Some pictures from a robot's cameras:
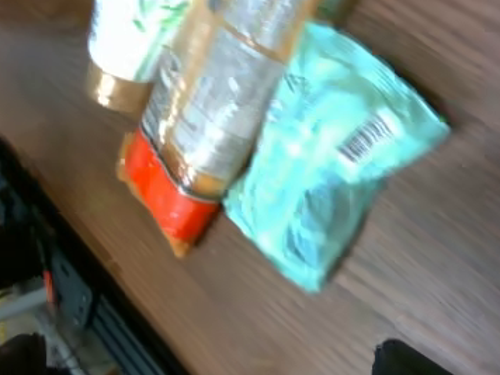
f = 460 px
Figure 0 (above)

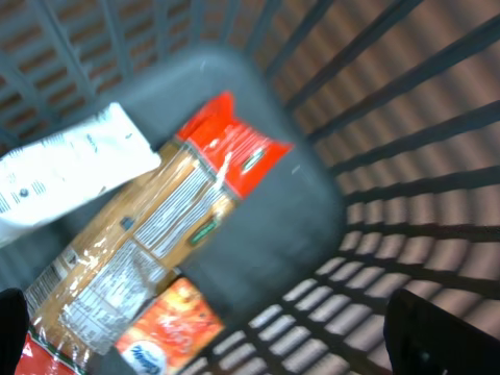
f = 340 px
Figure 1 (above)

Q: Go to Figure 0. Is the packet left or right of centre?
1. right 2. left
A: 1. right
